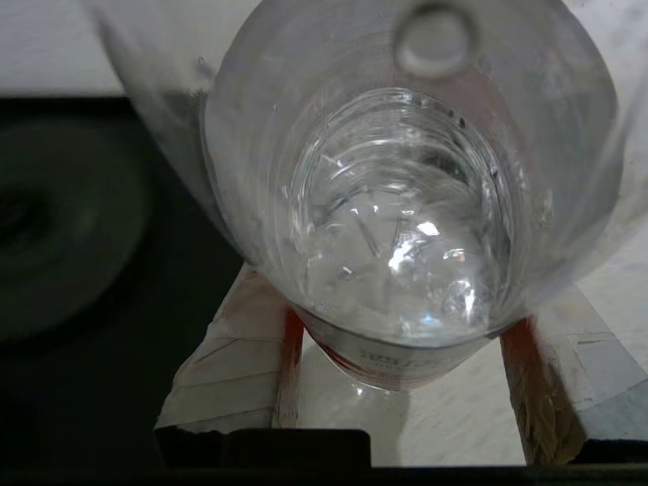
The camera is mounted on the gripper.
Which is the closer of the two, the spot at (42, 119) or the spot at (92, 391)?
1) the spot at (42, 119)
2) the spot at (92, 391)
-> 2
Depth to the spot at (5, 19), please.
1) 13.6 in
2) 9.4 in
-> 1
Distance of the spot at (79, 377) from the lens?
1) 9.6 in
2) 5.3 in
-> 1
distance from camera to the spot at (110, 351)?
1) 9.7 in
2) 6.9 in
-> 1
Distance of the spot at (21, 130) from the lens?
1) 6.1 in
2) 1.9 in
3) 11.1 in
4) 3.4 in
-> 3
Can you tell how far the spot at (211, 287) is from the camera?
1) 3.7 in
2) 10.0 in
3) 6.1 in
4) 16.4 in
-> 2
